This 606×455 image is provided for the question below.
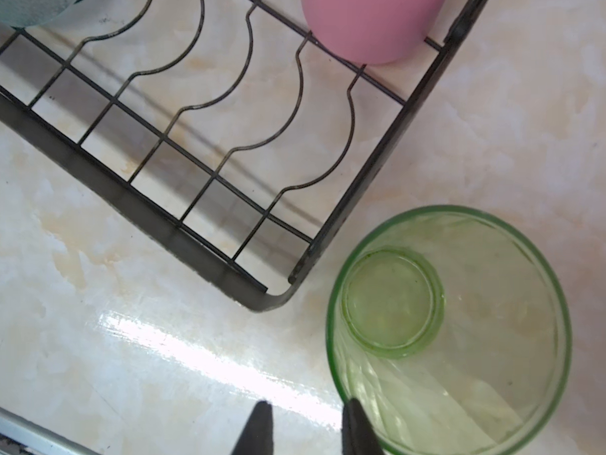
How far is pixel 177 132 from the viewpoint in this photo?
212 mm

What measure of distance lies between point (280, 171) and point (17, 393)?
207 millimetres

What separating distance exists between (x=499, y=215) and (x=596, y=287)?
70 millimetres

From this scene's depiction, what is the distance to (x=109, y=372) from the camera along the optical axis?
20.5 cm

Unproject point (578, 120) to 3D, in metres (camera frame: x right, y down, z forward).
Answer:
(0.172, -0.062, 0.208)

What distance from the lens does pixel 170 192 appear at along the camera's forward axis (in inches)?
8.27

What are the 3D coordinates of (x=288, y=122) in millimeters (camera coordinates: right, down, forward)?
(-9, -61, 210)

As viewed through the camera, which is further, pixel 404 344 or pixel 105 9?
pixel 105 9

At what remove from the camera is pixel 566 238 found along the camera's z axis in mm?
203

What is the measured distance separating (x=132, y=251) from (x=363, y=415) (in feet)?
0.582

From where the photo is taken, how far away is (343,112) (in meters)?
0.210

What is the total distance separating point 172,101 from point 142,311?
124mm

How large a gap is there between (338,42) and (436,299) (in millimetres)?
146

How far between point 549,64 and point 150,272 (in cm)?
28.0

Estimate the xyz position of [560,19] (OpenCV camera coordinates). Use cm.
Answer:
(16.4, -12.4, 21.3)

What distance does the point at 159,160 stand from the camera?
21.2 cm

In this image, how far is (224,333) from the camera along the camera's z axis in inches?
8.07

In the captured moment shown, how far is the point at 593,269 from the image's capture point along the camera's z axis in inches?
7.93

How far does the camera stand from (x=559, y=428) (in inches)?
7.70
